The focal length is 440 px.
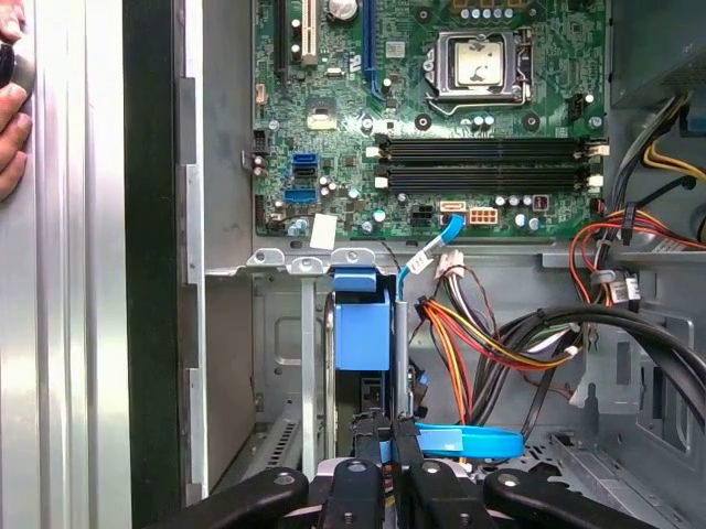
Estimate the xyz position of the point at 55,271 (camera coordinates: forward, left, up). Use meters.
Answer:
(0.339, 0.233, -0.001)

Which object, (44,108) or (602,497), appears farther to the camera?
(44,108)

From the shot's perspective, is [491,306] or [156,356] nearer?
[156,356]

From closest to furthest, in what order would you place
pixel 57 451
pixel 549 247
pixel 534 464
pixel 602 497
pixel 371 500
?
pixel 371 500 → pixel 602 497 → pixel 534 464 → pixel 549 247 → pixel 57 451

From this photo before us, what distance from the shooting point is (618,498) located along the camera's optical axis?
0.240 metres

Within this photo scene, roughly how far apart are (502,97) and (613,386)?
0.659ft

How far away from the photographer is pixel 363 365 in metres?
0.172

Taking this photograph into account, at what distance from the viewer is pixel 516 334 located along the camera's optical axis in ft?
0.880

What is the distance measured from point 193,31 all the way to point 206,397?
0.452ft

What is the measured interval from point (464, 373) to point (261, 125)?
0.217m

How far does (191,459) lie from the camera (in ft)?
0.541

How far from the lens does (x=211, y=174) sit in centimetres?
24.3

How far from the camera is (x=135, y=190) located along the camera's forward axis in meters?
0.156

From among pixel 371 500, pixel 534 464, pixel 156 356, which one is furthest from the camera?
pixel 534 464

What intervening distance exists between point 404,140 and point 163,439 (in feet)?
0.767

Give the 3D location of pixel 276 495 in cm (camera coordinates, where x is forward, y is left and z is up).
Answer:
(9.9, 1.7, -5.2)

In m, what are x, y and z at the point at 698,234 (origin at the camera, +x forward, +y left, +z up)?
(0.296, -0.237, 0.025)

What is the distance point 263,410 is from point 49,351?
0.583 ft

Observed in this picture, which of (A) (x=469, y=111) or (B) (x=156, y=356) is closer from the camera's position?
(B) (x=156, y=356)

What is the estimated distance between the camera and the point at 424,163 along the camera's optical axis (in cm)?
30.4

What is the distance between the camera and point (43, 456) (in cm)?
34.4

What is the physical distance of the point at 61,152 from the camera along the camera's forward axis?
1.101ft

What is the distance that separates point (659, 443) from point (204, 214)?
0.897 ft
